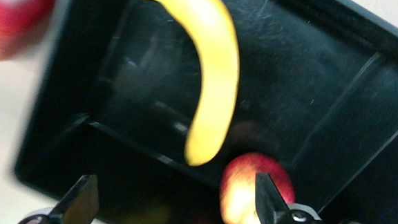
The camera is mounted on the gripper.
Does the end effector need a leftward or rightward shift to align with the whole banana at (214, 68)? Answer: right
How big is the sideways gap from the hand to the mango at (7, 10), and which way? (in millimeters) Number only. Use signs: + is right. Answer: -144
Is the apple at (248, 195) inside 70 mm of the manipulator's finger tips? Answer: Nope
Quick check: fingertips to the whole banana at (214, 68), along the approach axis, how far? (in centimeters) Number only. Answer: 7.2
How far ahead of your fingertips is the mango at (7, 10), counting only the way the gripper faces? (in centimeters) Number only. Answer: 6.4
